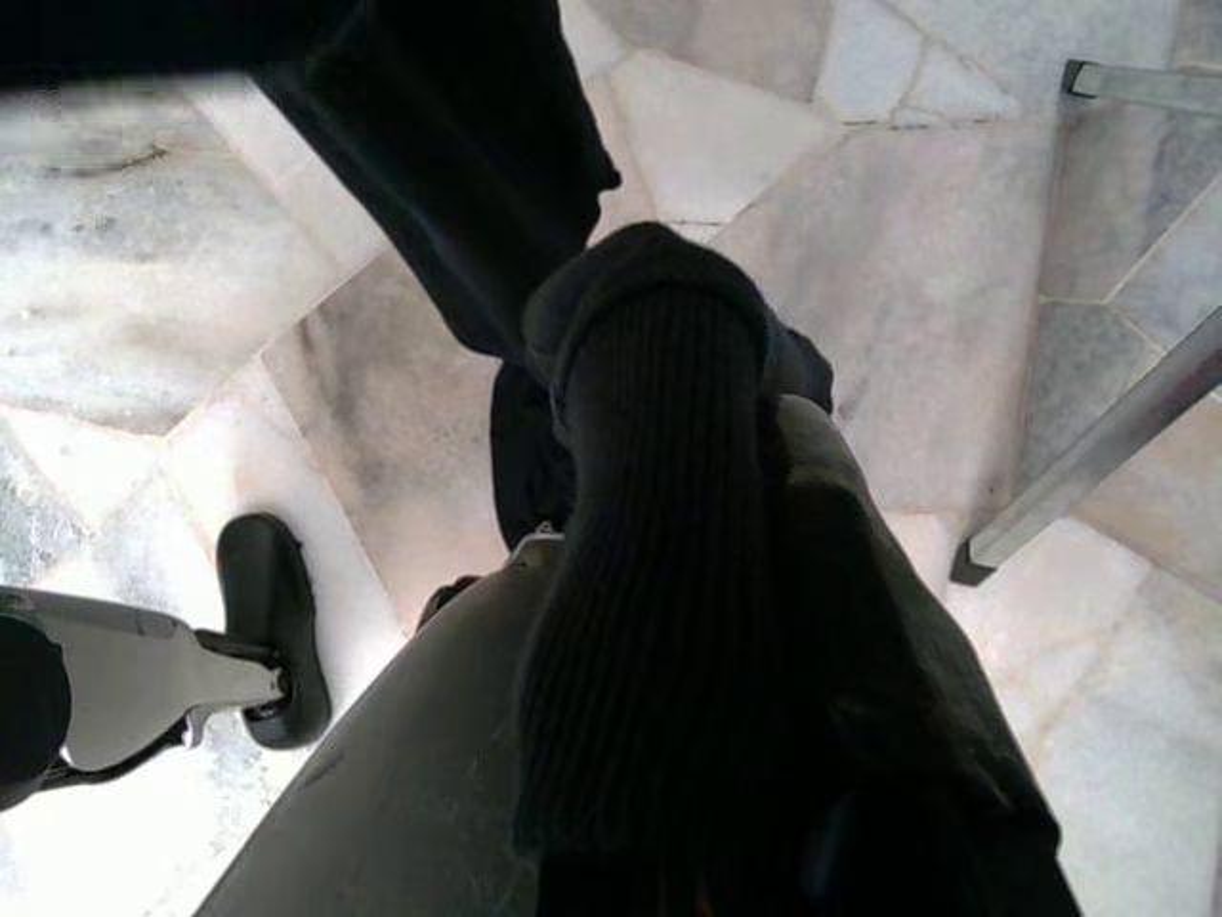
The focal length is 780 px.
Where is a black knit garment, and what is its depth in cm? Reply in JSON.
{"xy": [652, 725], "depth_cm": 7.1}
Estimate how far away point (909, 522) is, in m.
0.614
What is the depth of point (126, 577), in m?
0.644
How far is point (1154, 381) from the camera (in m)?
0.422
